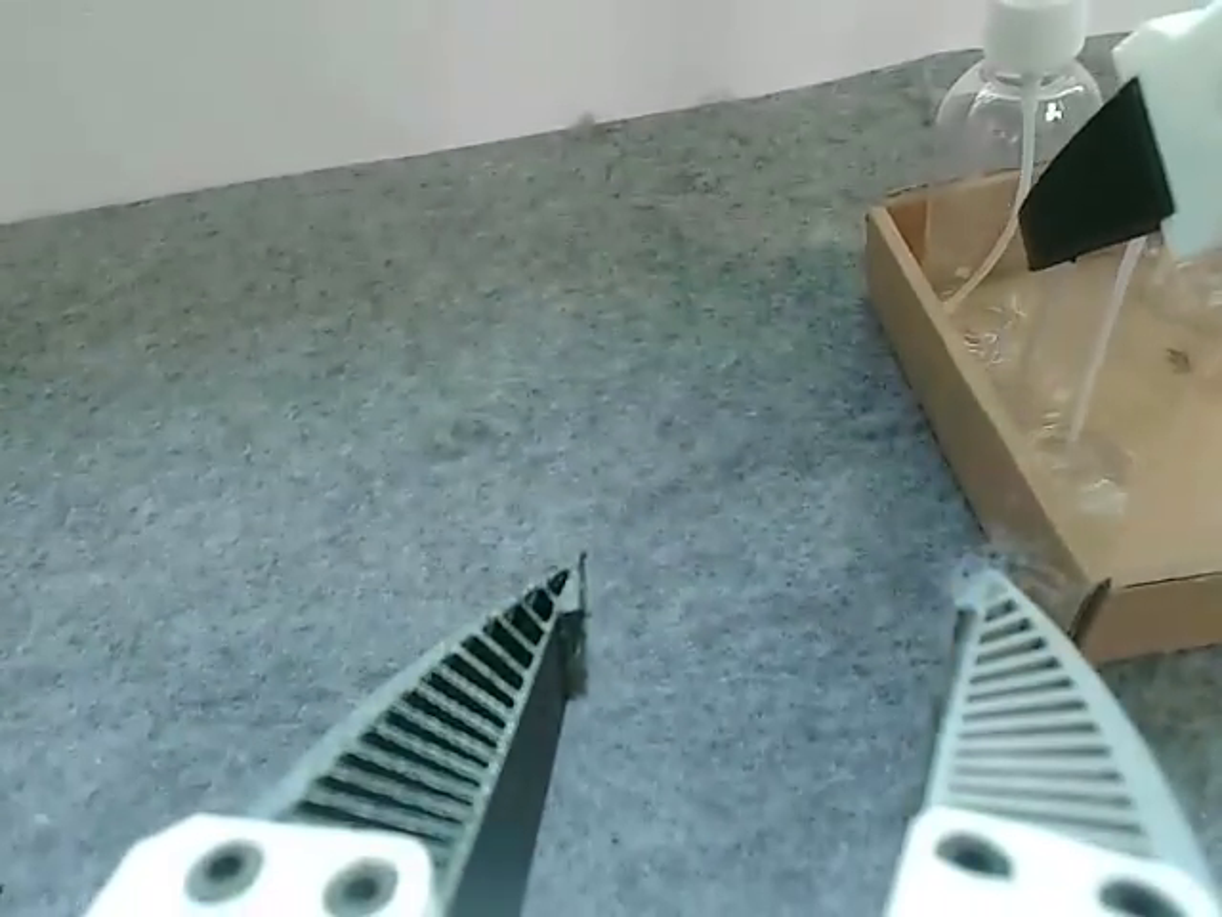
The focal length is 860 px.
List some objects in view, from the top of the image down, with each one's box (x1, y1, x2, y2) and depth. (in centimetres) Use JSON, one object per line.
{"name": "clear plastic bottle", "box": [924, 0, 1102, 367], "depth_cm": 21.8}
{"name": "brown cardboard box", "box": [867, 176, 1222, 661], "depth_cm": 18.6}

